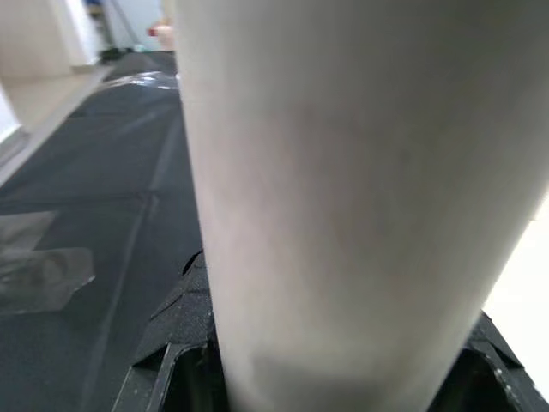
- I want the one farther from the camera, the spot at (6, 312) or the spot at (302, 288).
= spot at (6, 312)
- I want the one farther from the camera, the spot at (129, 273) or the spot at (377, 122).
= spot at (129, 273)
- Give me the direct distance from the spot at (129, 273) to the spot at (6, 312). Give it in metres. Roughly is fine.
= 0.07
- What's the as-the-crow-flies distance from the spot at (302, 288) to the spot at (377, 122), in metres? Roughly is fine.
= 0.03
